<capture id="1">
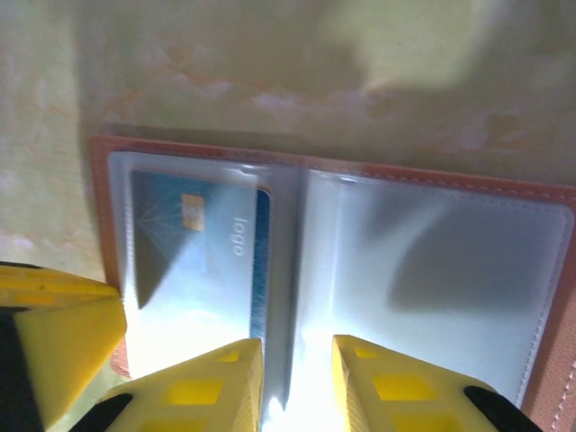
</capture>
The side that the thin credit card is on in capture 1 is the left.
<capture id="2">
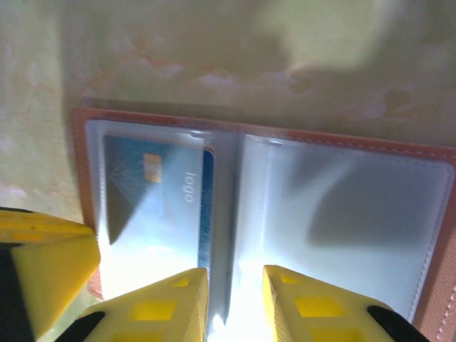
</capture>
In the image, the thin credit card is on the left.
